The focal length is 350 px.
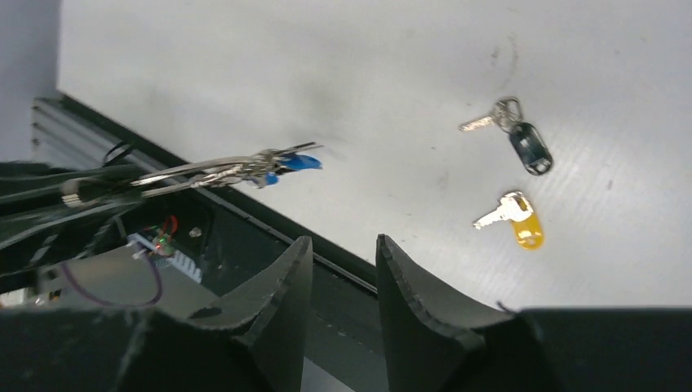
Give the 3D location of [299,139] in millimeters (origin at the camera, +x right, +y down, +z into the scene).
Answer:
(-52, -66, 390)

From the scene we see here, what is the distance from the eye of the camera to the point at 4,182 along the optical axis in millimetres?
188

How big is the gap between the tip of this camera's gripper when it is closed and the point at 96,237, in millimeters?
158

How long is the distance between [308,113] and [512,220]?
9.08 inches

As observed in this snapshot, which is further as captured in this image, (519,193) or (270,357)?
(519,193)

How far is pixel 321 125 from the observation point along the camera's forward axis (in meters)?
0.375

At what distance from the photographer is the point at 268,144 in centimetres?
40.7

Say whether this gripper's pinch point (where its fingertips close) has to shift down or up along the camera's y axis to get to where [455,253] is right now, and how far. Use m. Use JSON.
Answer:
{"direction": "down", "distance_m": 0.036}

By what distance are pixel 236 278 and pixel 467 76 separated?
37.0 centimetres

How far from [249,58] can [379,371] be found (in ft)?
1.275

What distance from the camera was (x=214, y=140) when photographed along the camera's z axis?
0.440 meters

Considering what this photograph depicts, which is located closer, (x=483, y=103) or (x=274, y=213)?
(x=483, y=103)

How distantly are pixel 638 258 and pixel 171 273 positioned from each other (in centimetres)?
55.9

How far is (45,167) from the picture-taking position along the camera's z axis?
0.219 metres

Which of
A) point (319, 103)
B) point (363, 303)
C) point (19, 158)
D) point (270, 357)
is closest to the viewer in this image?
point (270, 357)

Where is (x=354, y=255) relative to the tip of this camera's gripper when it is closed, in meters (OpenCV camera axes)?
(0.010, 0.045, 0.245)

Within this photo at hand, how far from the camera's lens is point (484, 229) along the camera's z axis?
33.0cm

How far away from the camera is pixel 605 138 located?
0.278 meters

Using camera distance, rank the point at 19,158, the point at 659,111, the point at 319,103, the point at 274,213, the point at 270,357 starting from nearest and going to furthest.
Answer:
the point at 270,357, the point at 659,111, the point at 319,103, the point at 274,213, the point at 19,158

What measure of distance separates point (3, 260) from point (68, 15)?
0.494 meters

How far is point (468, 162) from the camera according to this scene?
1.060 feet

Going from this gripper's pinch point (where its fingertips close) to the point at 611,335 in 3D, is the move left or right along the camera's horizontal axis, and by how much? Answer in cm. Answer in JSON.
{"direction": "right", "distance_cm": 2.5}

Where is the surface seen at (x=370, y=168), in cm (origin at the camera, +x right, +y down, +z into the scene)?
(2.4, -3.1, 36.4)

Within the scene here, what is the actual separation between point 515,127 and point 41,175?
34.1 centimetres

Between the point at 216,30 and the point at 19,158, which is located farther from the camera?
the point at 19,158

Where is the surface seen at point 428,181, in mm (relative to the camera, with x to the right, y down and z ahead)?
(80, -17, 342)

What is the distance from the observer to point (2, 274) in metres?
0.186
